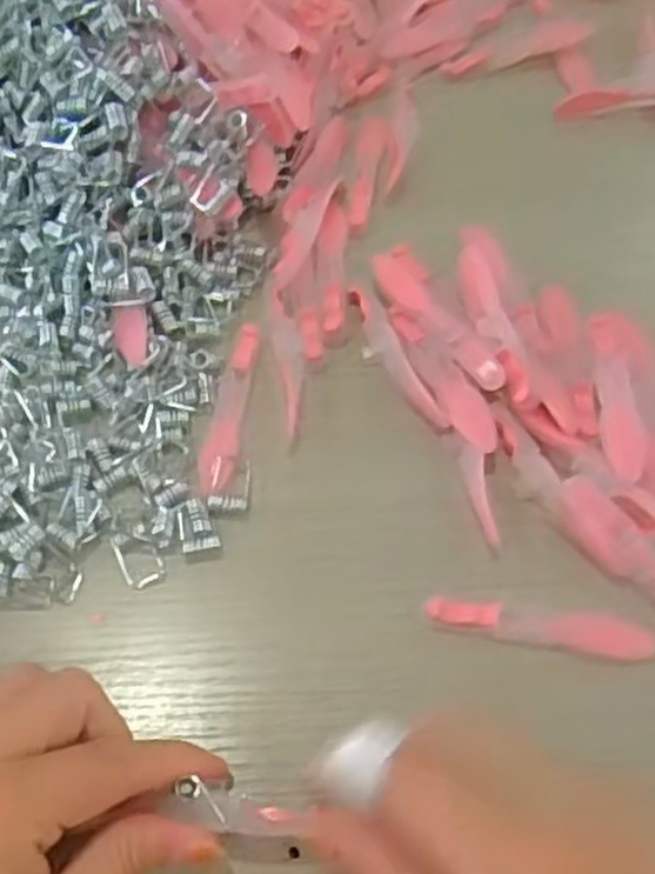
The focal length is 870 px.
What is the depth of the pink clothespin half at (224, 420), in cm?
34.6
